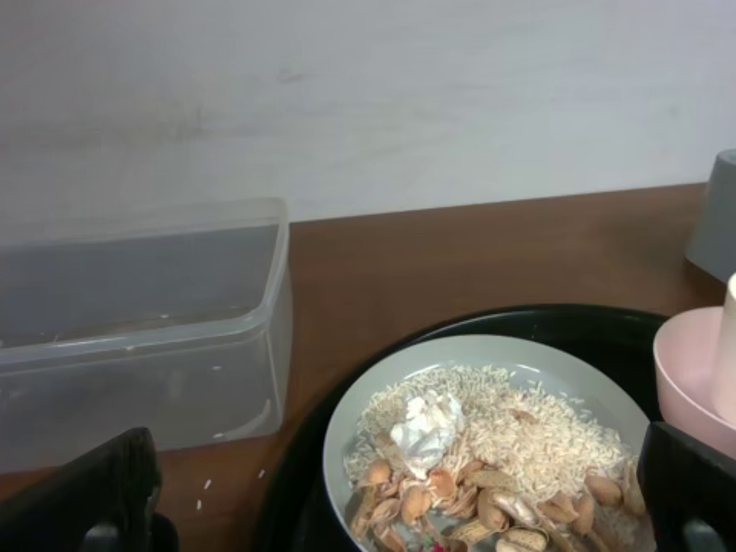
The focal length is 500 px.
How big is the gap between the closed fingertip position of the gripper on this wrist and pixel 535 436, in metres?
0.212

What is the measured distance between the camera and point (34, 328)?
467mm

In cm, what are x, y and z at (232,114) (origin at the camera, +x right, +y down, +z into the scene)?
(-15.0, -18.0, 56.4)

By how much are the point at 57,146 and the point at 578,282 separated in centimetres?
57.1

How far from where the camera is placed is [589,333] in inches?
14.62

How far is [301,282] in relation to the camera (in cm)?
49.8

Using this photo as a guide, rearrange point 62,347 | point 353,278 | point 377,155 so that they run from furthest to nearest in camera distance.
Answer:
point 377,155 > point 353,278 > point 62,347

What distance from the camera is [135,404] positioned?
296 mm

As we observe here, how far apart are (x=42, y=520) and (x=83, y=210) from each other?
62.5 centimetres

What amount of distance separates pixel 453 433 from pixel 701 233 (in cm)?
33.6

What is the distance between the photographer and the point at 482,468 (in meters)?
0.265

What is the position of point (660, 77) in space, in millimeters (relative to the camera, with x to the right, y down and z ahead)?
(344, -234, 560)

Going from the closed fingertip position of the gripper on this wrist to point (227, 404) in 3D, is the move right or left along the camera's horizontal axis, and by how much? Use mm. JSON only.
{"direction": "left", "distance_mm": 90}

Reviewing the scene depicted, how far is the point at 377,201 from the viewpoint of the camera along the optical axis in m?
0.623

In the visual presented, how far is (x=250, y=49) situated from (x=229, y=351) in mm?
379

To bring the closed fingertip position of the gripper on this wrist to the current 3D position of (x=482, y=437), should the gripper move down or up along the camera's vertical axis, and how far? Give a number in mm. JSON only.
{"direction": "down", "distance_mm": 58}

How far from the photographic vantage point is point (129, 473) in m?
0.088

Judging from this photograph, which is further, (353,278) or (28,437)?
(353,278)

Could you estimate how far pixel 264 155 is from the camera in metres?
0.588

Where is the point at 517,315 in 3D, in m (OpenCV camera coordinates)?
(0.116, 0.030, 0.378)

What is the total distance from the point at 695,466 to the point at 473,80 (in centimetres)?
54.7

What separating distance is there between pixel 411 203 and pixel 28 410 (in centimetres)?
44.9

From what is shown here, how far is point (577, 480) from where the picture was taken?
0.837 feet

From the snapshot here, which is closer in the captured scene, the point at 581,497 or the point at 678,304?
the point at 581,497

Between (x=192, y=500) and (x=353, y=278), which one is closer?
(x=192, y=500)

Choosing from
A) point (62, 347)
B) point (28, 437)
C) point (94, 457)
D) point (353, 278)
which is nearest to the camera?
point (94, 457)

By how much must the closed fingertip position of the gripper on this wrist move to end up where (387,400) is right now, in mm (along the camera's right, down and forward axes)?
(7, 49, 234)
